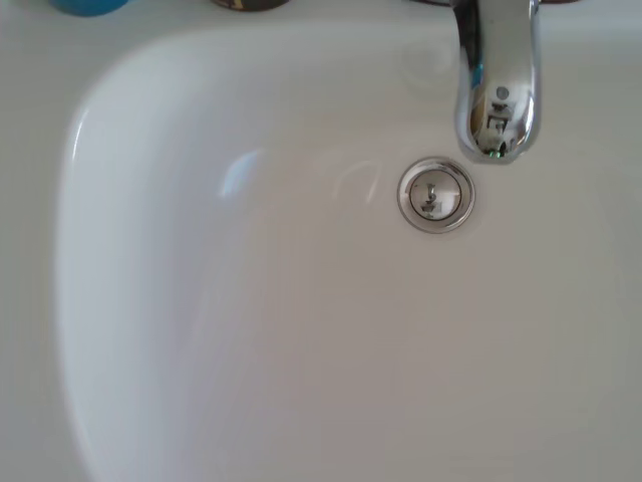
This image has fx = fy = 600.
drain (x, y): (436, 196)
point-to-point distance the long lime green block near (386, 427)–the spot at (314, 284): long lime green block not found
estimated depth of the spot at (553, 232): 43.8 centimeters
camera range to the spot at (405, 270): 43.9 centimeters
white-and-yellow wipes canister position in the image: white-and-yellow wipes canister not visible
